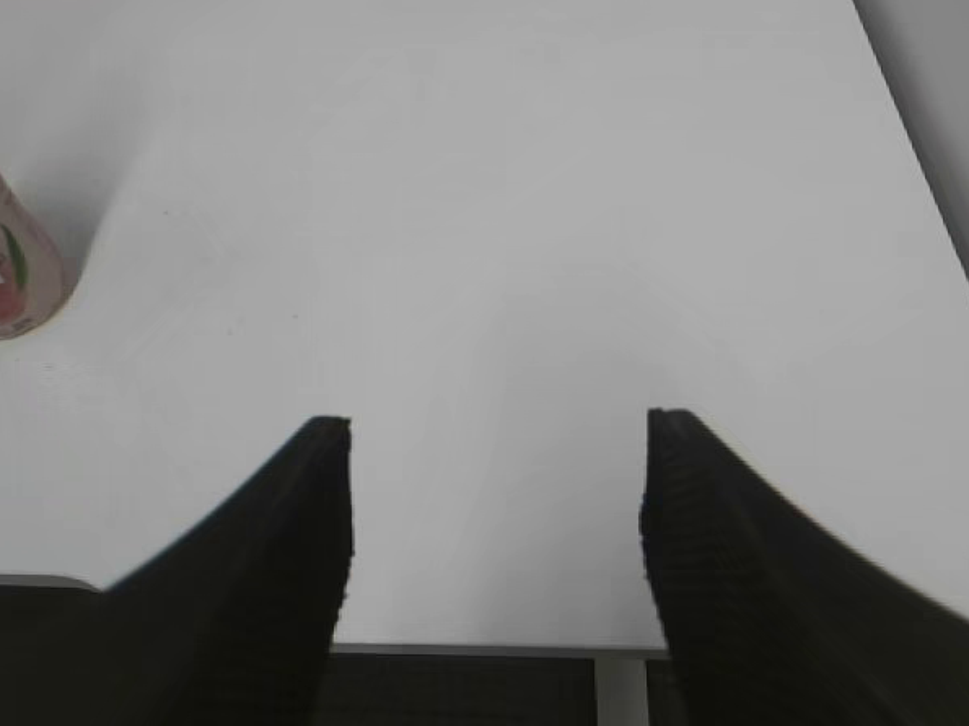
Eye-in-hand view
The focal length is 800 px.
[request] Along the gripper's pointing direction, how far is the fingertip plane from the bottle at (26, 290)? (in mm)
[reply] 268 mm ahead.
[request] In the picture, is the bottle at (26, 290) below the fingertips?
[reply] No.
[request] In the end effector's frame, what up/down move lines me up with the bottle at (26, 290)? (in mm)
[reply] The gripper should go 84 mm down.
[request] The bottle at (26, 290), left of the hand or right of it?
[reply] The bottle at (26, 290)? left.
